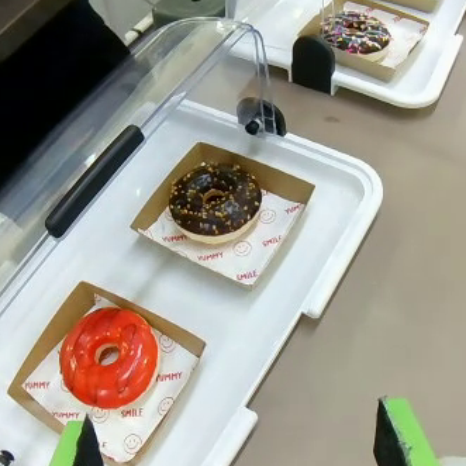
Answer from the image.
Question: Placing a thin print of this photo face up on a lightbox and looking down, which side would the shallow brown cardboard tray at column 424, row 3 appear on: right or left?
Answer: right

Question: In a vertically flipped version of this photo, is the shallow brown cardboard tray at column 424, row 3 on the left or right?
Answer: right

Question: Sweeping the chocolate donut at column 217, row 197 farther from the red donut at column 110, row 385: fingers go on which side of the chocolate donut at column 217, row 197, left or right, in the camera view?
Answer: left

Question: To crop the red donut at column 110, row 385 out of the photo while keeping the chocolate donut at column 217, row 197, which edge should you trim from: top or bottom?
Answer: bottom

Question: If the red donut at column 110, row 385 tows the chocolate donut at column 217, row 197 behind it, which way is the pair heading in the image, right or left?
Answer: left

